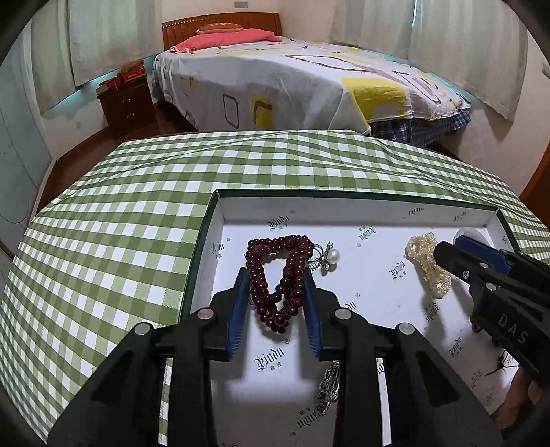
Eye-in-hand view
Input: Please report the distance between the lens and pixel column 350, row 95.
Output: Approx. 28.5cm
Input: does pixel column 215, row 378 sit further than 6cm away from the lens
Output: Yes
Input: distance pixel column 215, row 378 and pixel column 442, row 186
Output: Approx. 30.0cm
